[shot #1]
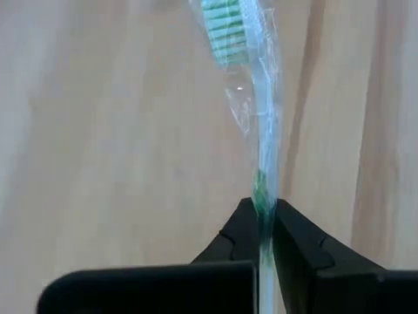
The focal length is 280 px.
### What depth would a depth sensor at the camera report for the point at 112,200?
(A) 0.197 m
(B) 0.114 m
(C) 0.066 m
(A)

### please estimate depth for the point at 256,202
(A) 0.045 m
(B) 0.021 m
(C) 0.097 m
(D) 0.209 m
(C)

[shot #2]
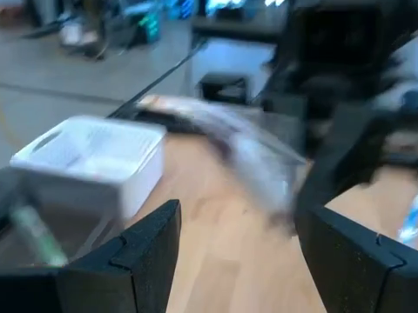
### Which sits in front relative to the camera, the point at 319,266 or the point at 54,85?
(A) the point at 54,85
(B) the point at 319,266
(B)

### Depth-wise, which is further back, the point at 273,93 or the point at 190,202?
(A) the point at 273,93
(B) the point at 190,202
(B)

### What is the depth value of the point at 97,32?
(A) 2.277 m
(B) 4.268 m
(B)

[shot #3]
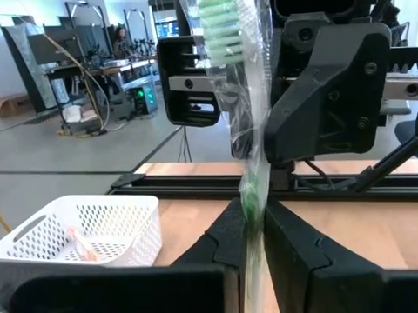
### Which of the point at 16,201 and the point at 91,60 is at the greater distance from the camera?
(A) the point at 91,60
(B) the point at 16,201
(A)

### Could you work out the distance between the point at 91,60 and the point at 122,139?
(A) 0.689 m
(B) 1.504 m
(B)

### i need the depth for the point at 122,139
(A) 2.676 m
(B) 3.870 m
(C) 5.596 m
(B)

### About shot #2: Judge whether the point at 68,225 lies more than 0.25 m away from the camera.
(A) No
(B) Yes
(B)

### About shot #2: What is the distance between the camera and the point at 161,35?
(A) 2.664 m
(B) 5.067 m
(B)

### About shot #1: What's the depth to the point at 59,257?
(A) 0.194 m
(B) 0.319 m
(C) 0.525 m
(A)

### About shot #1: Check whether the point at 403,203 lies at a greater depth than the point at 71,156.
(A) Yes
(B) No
(B)

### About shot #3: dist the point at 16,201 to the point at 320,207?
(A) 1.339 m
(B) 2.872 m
(B)

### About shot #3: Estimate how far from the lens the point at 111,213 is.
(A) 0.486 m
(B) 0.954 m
(A)

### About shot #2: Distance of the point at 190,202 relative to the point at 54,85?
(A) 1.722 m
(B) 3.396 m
(B)

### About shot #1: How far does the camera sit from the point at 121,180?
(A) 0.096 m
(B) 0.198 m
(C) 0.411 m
(B)

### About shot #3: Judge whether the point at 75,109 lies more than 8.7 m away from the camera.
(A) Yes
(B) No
(B)

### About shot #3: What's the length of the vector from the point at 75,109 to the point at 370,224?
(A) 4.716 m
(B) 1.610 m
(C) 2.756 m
(A)

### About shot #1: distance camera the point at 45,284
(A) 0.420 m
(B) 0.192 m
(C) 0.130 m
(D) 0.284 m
(B)

